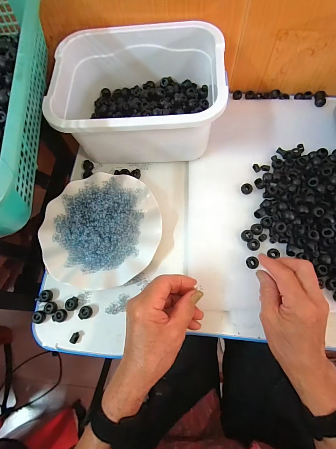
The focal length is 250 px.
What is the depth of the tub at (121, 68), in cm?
40.8
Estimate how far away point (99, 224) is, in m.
0.380
